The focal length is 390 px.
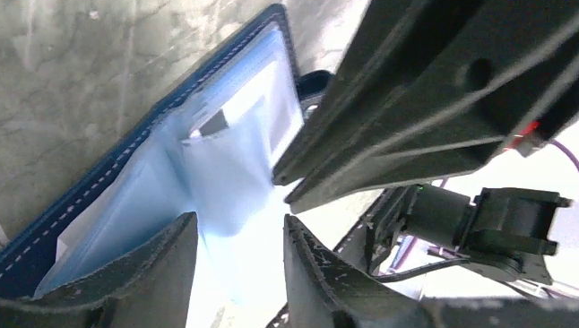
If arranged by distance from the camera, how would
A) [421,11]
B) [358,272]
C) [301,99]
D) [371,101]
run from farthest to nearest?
[301,99], [371,101], [421,11], [358,272]

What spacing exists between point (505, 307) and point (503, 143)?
127 millimetres

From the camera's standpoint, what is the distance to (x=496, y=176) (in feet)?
2.20

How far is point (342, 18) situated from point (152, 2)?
0.430ft

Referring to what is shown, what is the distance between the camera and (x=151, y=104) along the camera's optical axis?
12.7 centimetres

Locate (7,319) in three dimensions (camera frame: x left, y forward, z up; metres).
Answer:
(0.028, 0.036, -0.016)

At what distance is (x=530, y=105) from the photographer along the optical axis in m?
0.13

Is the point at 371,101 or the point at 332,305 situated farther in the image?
the point at 371,101

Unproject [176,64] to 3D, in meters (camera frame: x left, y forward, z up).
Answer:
(0.039, 0.132, 0.035)

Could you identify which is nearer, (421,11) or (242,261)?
(421,11)

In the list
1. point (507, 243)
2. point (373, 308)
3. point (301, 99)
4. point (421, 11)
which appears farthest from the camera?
point (507, 243)

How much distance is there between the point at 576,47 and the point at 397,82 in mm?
47

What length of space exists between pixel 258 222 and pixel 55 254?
75mm

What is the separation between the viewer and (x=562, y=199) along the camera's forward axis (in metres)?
0.36

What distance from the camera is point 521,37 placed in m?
0.10

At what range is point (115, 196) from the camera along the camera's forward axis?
11.3cm

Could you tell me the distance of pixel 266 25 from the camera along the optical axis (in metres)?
0.17

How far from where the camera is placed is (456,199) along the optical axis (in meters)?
0.42

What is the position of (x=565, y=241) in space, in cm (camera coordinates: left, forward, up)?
(-23.1, 34.3, -6.6)

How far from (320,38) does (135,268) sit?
160mm

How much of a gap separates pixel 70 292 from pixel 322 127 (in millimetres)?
97

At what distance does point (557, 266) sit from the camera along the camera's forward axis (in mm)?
346

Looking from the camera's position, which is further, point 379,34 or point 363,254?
point 363,254
